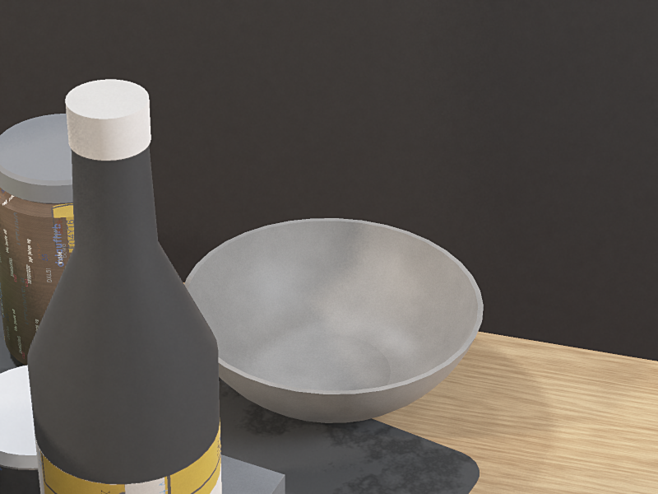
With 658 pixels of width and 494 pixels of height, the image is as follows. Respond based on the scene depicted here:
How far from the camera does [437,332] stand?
93.5 centimetres

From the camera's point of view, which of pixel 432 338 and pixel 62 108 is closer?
pixel 432 338

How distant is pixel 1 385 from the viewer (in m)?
0.744

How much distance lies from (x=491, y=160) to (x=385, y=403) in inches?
19.01

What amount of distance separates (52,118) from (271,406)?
8.23 inches

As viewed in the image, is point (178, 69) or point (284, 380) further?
point (178, 69)

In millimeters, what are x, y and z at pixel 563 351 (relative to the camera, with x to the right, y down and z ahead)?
(140, 62, 959)

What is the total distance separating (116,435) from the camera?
24.28 inches

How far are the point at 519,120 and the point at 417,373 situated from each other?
15.85 inches

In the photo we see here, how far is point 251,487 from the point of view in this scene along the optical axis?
0.789 m

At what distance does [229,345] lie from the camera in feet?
3.047

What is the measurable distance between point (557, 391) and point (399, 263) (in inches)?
4.81

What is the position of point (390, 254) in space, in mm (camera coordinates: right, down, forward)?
(37, 5, 969)

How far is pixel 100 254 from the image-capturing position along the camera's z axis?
598 mm

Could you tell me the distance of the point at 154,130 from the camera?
4.475ft

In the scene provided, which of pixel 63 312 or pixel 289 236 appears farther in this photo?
pixel 289 236

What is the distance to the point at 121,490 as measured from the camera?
2.074ft
